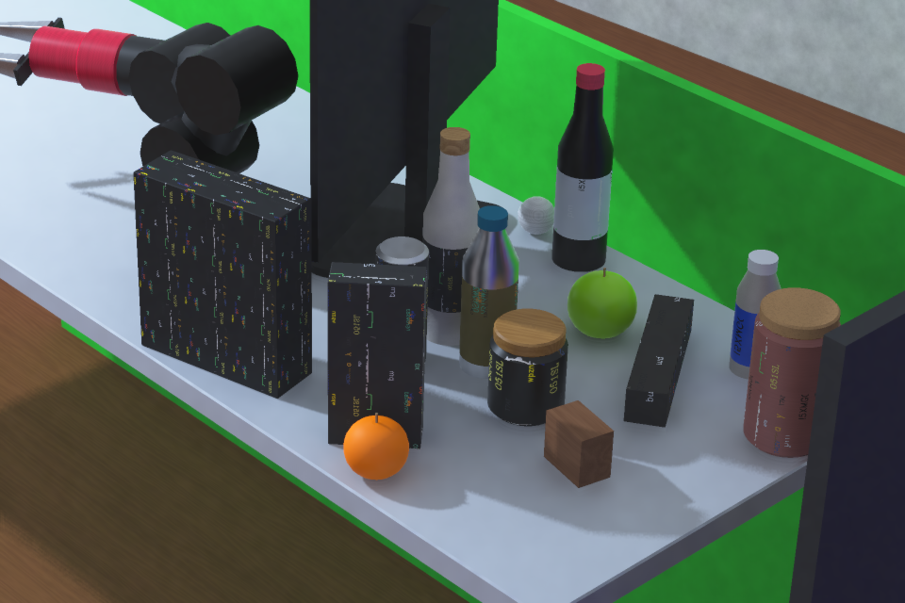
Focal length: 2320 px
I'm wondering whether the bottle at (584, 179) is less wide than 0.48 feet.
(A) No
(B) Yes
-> B
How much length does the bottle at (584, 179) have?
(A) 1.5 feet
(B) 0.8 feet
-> B
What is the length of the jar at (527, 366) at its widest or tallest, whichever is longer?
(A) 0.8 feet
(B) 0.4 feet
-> B
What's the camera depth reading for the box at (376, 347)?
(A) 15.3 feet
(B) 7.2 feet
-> B
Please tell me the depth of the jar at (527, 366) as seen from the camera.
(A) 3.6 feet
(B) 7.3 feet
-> B
